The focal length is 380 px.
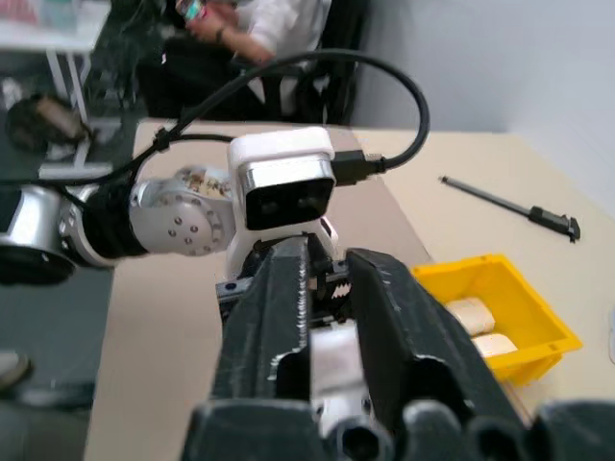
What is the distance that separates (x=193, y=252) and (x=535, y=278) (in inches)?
18.19

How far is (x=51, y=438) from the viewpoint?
421 mm

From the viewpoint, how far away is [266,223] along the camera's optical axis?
0.642ft

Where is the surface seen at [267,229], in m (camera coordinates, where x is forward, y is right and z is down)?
(0.202, -0.018, 0.000)

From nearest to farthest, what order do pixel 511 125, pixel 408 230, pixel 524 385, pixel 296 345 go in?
pixel 296 345, pixel 524 385, pixel 408 230, pixel 511 125

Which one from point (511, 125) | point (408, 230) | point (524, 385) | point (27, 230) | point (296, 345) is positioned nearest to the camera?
point (296, 345)

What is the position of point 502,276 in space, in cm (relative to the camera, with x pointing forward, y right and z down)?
(40.8, 21.7, 5.0)

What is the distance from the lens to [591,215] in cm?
65.6

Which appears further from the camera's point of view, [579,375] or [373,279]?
[579,375]

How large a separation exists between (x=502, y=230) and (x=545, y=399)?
0.274 metres

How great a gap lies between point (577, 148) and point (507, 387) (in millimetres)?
538

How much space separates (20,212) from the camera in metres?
0.270

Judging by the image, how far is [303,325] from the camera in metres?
0.064

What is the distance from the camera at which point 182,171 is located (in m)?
0.266

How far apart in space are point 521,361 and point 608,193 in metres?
0.485

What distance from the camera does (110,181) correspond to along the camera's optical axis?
0.885ft

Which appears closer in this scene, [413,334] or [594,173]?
[413,334]

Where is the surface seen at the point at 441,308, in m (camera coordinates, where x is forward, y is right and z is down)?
(0.071, 0.026, 0.015)

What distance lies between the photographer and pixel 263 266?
0.079 meters

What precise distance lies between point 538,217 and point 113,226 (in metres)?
0.604

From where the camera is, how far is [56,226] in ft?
0.920

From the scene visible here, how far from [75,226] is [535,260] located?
568 mm
